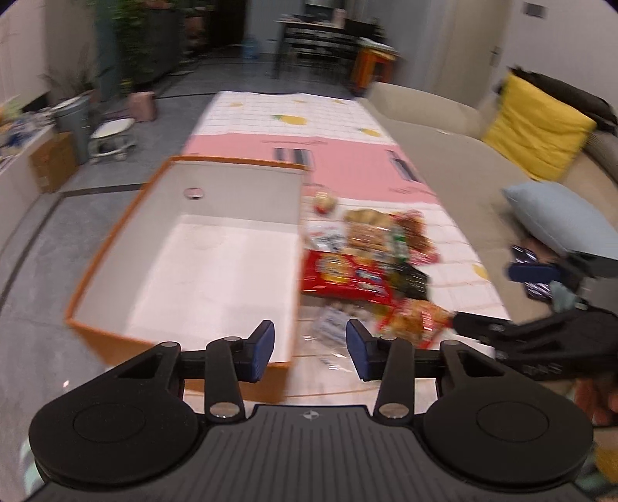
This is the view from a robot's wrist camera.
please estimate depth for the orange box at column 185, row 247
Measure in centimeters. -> 41 centimeters
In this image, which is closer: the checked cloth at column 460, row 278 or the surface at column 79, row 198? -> The checked cloth at column 460, row 278
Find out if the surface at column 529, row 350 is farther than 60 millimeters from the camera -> Yes
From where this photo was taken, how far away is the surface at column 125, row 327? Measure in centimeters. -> 29 centimeters
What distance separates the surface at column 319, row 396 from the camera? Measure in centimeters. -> 29 centimeters
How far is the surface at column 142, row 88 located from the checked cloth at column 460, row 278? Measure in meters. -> 3.27 meters
